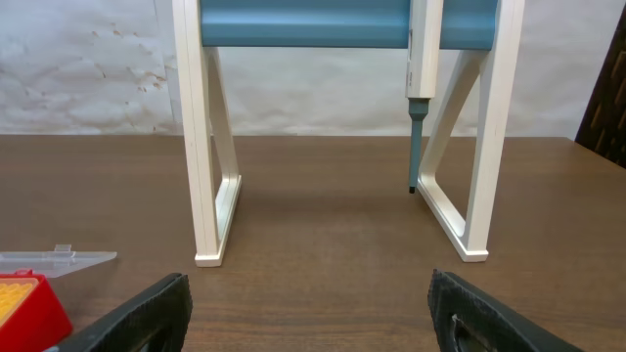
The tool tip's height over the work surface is 7.0 inches.
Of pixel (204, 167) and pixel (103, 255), pixel (204, 167) is higher.
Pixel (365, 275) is 0.0 inches above the work surface.
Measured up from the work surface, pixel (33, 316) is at 2.2 inches.
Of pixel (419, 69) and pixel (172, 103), pixel (172, 103) is lower.
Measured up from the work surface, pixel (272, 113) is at 1.7 inches.
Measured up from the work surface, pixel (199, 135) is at 5.3 inches.
